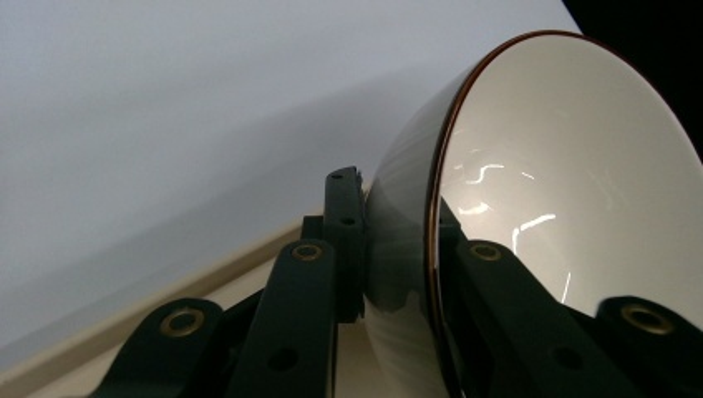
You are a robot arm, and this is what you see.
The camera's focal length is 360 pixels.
Q: Estimate the camera's range to point (519,299). Give it in mm. A rough figure will do. Just the number.
A: 60
Q: Estimate the camera's range to point (683,276). Give it in mm. A rough figure will do. Just the number.
A: 133
Q: Estimate the camera's range to point (629,135). Give it in mm. A rough figure will do. Just the number.
A: 136
Q: Estimate the camera's range to the bowl seen at (562,191). Give it in mm. A rough figure will do. Just the number.
A: 153
Q: Estimate the camera's range to point (279,138). Give it in mm. A rough figure will do. Just the number.
A: 137
